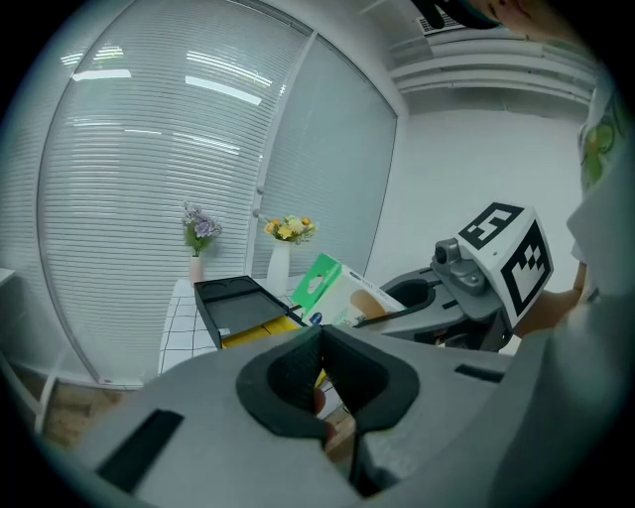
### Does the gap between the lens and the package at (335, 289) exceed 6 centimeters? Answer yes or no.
yes

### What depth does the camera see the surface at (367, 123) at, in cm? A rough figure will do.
92 centimeters

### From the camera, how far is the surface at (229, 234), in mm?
621 millimeters

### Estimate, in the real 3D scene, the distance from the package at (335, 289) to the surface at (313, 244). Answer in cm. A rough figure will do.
81 centimeters

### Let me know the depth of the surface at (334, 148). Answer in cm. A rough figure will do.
82 centimeters

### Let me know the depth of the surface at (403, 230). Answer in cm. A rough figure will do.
120 centimeters

